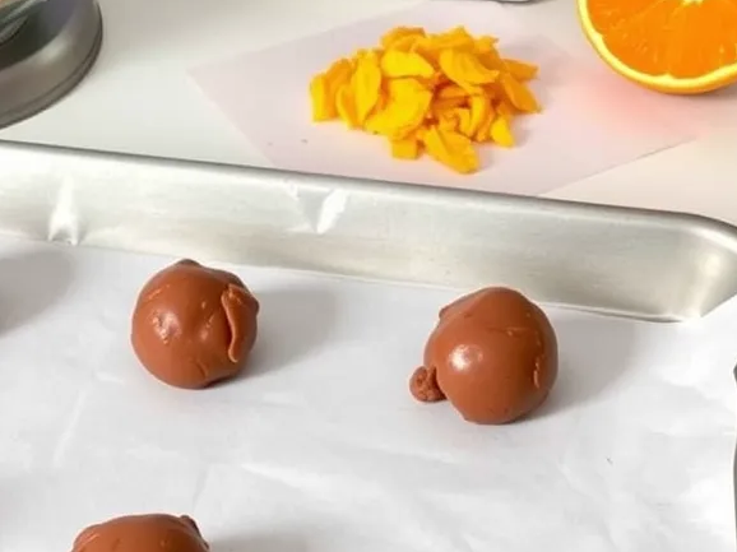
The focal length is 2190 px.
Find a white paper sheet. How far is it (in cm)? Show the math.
Position in the image: (529, 167)
Edges: (197, 82), (705, 125)
Span in the image = √((705 - 197)² + (125 - 82)²) = 510 px
Actual span ≈ 20.4 cm
Distance from the camera = focal length × actual span / span in the image = 2190 × 20.4 / 510 = 87.6 cm
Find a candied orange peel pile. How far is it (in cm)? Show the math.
Position in the image: (427, 93)
Edges: (310, 88), (537, 101)
Span in the image = √((537 - 310)² + (101 - 88)²) = 227 px
Actual span ≈ 9.0 cm
Distance from the camera = focal length × actual span / span in the image = 2190 × 9.0 / 227 = 86.8 cm
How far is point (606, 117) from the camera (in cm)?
87.2
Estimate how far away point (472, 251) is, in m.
0.813
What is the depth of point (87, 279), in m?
0.829
